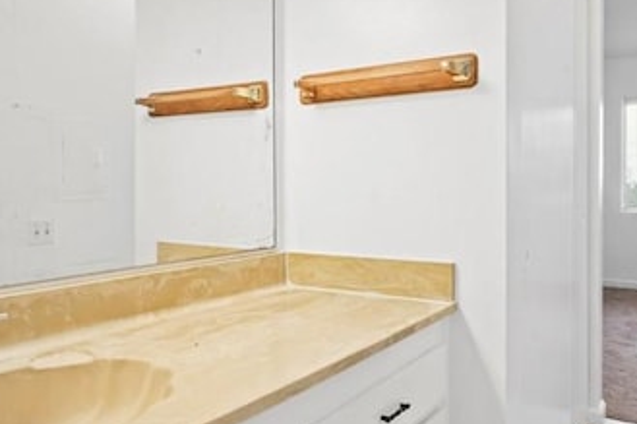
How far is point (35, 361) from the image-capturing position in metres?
1.13

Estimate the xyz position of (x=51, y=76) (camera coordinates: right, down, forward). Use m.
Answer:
(-0.56, -0.29, 1.30)

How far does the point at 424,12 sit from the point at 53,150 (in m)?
0.96

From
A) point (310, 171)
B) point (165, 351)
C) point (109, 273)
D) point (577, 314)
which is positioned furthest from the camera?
point (577, 314)

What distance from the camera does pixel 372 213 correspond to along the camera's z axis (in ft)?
5.52

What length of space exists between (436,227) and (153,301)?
0.73m

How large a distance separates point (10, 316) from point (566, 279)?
1710mm

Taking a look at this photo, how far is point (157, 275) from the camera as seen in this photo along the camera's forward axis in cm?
150

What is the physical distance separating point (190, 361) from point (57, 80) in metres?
0.67

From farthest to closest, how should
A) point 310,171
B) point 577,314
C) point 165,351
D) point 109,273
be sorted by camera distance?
1. point 577,314
2. point 310,171
3. point 109,273
4. point 165,351

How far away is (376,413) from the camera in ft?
4.10

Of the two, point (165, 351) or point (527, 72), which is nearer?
point (165, 351)

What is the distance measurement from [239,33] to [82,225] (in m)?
0.72

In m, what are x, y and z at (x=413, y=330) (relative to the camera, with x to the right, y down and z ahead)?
(0.22, 0.26, 1.35)

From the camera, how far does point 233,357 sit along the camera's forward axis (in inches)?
45.2

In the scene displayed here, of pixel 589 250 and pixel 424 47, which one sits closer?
pixel 424 47

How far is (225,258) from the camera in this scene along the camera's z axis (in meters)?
1.70

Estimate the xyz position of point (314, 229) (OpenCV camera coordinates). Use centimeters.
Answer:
(-1, 5, 180)

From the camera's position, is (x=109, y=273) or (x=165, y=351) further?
(x=109, y=273)

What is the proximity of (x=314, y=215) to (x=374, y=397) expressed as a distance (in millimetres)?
679

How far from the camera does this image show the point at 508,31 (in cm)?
143

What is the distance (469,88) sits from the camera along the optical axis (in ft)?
4.85

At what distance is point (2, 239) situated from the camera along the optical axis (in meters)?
1.24
